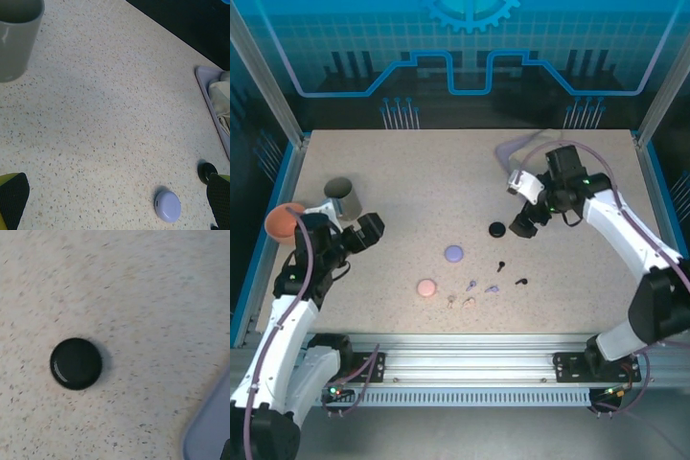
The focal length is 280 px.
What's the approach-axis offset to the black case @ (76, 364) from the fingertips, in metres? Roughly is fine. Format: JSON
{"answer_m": 0.15}
